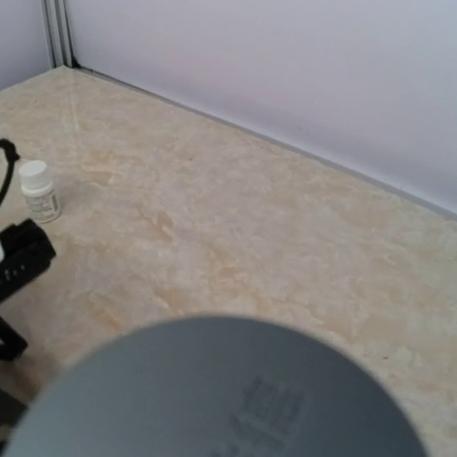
With the camera looking straight north, which compass direction, west or east, leads from the grey cap located at column 201, row 386 toward the white bottle located at column 35, row 176?

west

Suppose the white bottle located at column 35, row 176 is to be moved into the grey cap located at column 201, row 386's column of the photo. Is the needed shift toward the right?

yes

